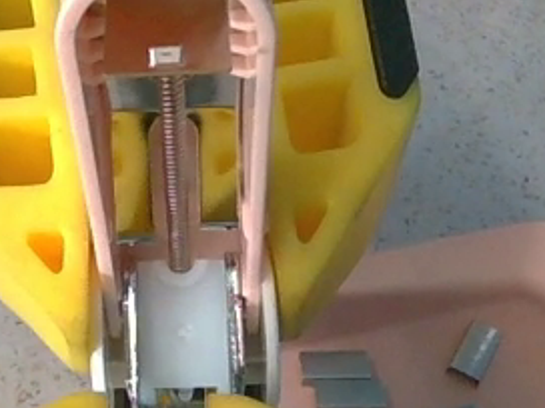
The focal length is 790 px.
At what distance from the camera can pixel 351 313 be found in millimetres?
332

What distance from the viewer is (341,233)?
4.46 inches

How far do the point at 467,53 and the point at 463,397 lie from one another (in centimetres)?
23.2

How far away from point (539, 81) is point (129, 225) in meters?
0.401

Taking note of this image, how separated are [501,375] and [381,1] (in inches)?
9.51

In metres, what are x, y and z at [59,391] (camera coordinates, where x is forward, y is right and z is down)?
(0.309, -0.085, 0.075)

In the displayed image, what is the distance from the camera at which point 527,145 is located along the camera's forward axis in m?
0.426

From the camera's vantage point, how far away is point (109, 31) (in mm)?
79

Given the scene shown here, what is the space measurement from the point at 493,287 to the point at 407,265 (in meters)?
0.042

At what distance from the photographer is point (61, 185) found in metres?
0.107

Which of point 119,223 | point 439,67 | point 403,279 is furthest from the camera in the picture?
point 439,67

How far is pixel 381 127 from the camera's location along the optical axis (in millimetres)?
116

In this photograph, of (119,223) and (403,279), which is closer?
(119,223)

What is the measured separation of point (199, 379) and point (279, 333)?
1.3cm

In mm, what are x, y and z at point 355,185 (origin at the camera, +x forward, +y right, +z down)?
(115, 11, -3)

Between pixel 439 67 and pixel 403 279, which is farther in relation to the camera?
pixel 439 67

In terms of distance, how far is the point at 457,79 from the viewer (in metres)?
0.461

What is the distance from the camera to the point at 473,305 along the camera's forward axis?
1.132ft

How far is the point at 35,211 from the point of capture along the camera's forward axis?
10.6 cm

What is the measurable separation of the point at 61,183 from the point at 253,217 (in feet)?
0.093

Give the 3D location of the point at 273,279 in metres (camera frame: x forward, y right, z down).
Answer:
(0.110, 0.000, 0.010)

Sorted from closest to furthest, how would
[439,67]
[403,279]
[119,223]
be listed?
1. [119,223]
2. [403,279]
3. [439,67]

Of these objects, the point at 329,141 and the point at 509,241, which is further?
the point at 509,241
